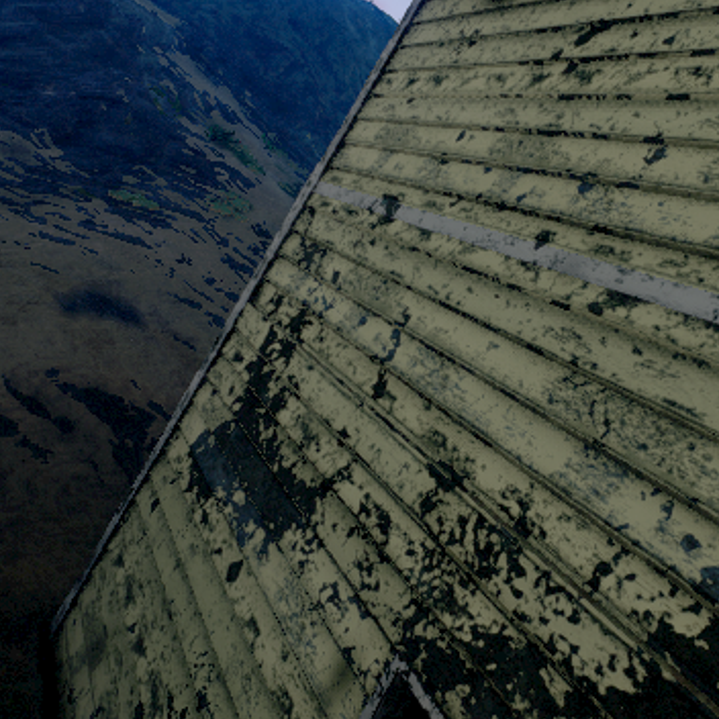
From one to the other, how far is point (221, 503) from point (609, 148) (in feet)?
9.96

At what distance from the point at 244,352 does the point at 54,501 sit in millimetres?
5764

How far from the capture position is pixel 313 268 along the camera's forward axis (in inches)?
180

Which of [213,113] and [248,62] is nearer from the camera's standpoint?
[213,113]

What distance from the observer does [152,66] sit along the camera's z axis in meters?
28.2

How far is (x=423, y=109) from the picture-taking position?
14.0ft

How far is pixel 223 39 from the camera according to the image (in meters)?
37.5

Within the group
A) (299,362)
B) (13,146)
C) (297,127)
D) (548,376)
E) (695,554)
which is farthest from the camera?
(297,127)

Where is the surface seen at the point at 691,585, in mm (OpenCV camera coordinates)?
(946, 645, 1754)

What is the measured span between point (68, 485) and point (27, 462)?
1.91 feet

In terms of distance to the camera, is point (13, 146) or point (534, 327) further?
point (13, 146)

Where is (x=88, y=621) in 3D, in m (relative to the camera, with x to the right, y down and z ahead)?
(-1.86, 1.85, 5.11)

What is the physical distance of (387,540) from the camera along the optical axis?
9.46ft

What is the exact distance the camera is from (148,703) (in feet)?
13.0

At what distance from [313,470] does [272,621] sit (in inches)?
29.4

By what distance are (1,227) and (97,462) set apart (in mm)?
7428

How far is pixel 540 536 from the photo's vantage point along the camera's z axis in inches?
89.1

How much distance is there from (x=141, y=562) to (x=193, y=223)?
1583 centimetres

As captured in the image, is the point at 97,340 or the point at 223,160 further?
the point at 223,160

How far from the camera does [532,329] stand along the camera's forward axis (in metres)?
2.66

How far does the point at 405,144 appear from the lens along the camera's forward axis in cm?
425

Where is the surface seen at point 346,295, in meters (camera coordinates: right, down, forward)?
(-0.06, -0.40, 4.05)

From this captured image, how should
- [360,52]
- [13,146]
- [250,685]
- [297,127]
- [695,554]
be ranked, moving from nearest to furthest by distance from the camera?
1. [695,554]
2. [250,685]
3. [13,146]
4. [297,127]
5. [360,52]
